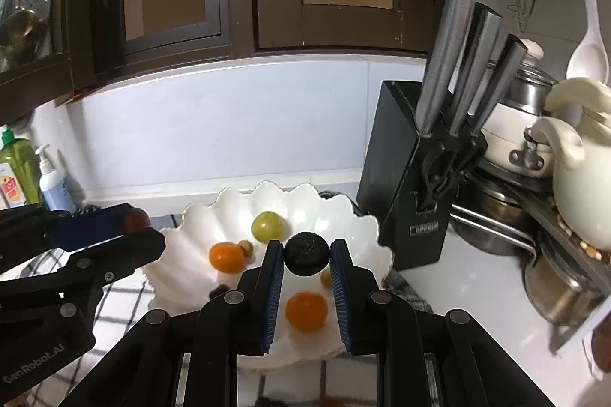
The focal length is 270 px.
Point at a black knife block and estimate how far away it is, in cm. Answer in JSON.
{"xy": [413, 181], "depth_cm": 26.5}
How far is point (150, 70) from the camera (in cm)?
38.7
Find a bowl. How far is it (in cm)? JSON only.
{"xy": [345, 224], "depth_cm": 35.0}
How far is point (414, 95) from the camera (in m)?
0.263
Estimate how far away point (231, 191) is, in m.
0.388
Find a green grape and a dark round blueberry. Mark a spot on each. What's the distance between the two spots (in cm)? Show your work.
Green grape: at (267, 225), depth ≈ 35.4 cm
Dark round blueberry: at (306, 253), depth ≈ 11.9 cm
Gap across the image ≈ 6.2 cm
Depth gap = 35.4 − 11.9 = 23.5 cm
Total distance = √(gap across the image² + depth gap²) = √(6.2² + 23.5²) = 24.3 cm
